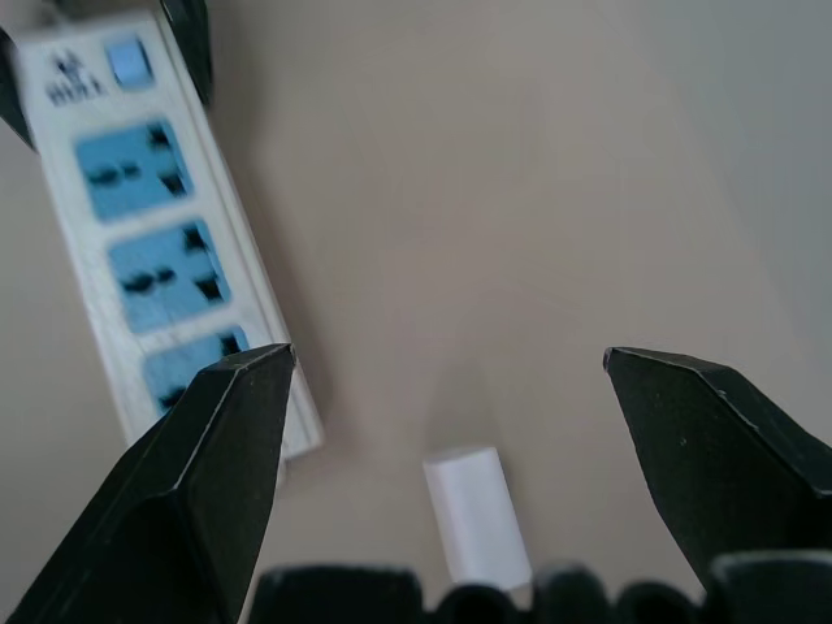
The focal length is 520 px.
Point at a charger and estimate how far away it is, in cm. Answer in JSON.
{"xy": [477, 514], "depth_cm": 18.0}
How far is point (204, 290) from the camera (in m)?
0.180
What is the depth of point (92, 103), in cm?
18.7
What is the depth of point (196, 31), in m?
0.200
